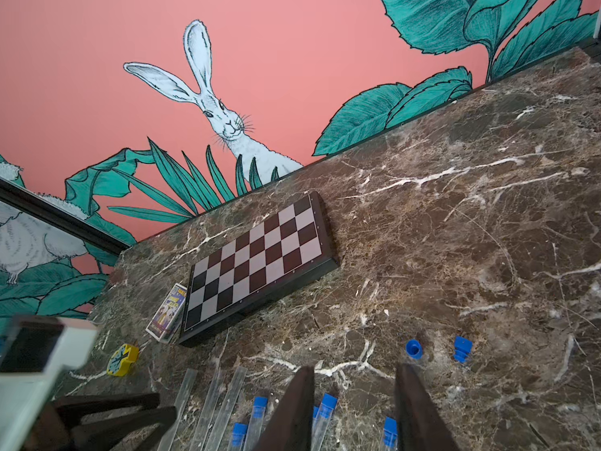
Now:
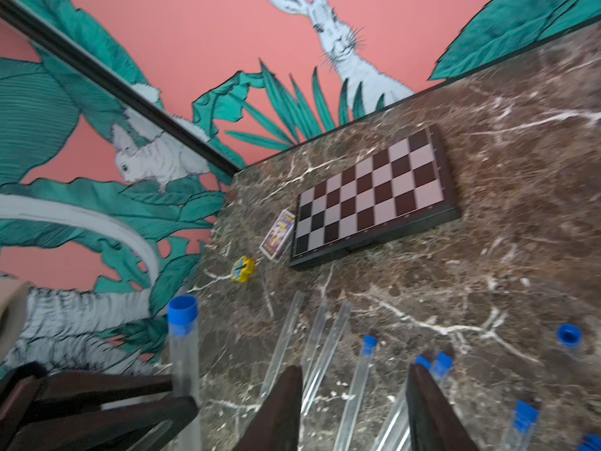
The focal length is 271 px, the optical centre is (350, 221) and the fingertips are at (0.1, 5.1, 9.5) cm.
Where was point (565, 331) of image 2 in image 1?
[412, 346]
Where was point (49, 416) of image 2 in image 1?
out of view
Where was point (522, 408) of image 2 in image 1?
[388, 424]
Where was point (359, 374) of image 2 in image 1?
[250, 443]
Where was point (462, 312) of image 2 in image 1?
[343, 350]
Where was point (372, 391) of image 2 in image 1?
out of view
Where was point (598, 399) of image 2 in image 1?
[439, 396]
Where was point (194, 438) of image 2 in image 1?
out of view
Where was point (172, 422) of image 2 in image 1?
out of view
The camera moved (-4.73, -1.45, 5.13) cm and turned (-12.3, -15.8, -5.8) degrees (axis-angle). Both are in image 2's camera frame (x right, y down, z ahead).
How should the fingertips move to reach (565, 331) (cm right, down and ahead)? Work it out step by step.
Same point in image 1: (412, 346)
Lens distortion: small
Corrected for the turn = (412, 346) rotated by (12.3, 15.8, 5.8) degrees = (479, 299)
Parallax in x = 479 − 565 = -86 px
Pixels from centre = 479 − 350 = 129 px
Depth = (focal length × move right − pixels from centre × move ahead) / parallax = (271 × (-4.73) − 129 × 5.13) / (-86) = (-1281.83 − 661.77) / (-86) = -1943.6 / (-86) = 22.6 cm
Right of the camera ≈ 18.0 cm
Down from the camera ≈ 8.6 cm
From the fingertips = (right, down, depth) − fingertips = (18.0, 8.6, 22.6) − (0.1, 5.1, 9.5) = (17.9, 3.5, 13.1) cm
Between the fingers? no
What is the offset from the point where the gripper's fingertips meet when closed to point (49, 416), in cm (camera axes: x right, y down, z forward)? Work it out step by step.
Same point in image 1: out of view, so can't triangulate
Estimated depth ≈ 16.0 cm
Right of the camera ≈ -17.9 cm
Down from the camera ≈ 10.8 cm
From the fingertips = (right, down, depth) − fingertips = (-17.9, 10.8, 16.0) − (0.1, 5.1, 9.5) = (-18.0, 5.7, 6.5) cm
Between the fingers? no
